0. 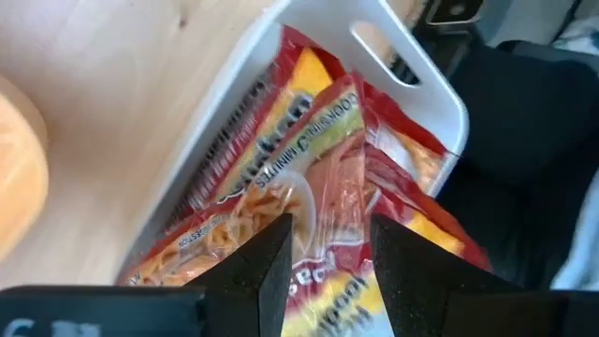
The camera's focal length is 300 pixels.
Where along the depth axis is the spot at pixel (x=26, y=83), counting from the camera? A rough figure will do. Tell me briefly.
Looks like 0.16 m.
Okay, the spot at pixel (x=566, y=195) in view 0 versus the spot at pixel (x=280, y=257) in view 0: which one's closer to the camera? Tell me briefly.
It's the spot at pixel (x=280, y=257) in view 0.
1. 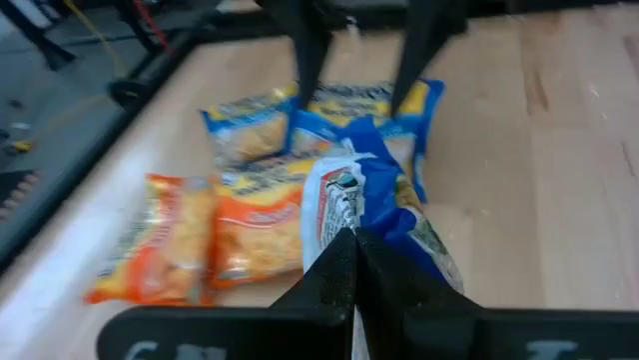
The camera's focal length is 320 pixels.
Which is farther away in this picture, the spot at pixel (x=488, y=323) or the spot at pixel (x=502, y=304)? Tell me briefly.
The spot at pixel (x=502, y=304) is deeper.
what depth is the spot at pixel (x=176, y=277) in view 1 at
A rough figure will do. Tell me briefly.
Depth: 0.26 m.
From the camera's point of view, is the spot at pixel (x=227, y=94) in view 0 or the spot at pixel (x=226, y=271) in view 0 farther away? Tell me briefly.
the spot at pixel (x=227, y=94) in view 0
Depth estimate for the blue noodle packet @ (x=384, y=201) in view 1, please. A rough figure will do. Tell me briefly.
0.11 m or so.
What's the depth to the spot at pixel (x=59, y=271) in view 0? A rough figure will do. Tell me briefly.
Around 0.19 m.
